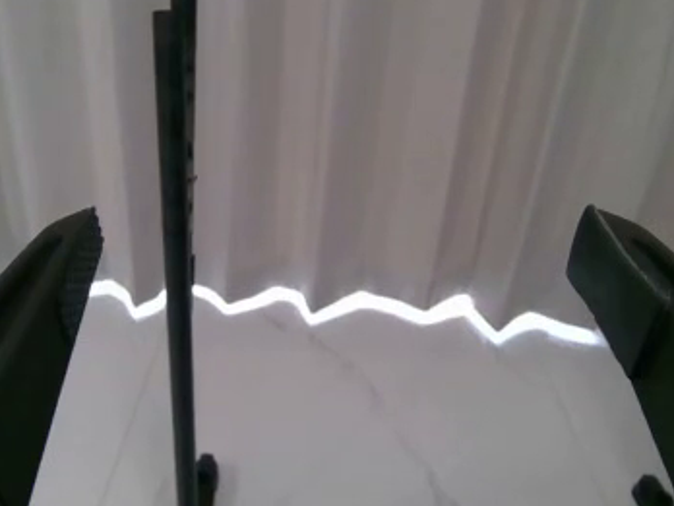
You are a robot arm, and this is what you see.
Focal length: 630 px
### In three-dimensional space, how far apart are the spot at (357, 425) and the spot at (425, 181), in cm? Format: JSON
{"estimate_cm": 43.6}

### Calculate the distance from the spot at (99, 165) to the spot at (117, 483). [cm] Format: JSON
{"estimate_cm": 49.9}

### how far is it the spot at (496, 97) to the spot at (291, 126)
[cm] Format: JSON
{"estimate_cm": 32.0}

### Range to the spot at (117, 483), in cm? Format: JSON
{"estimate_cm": 92.7}

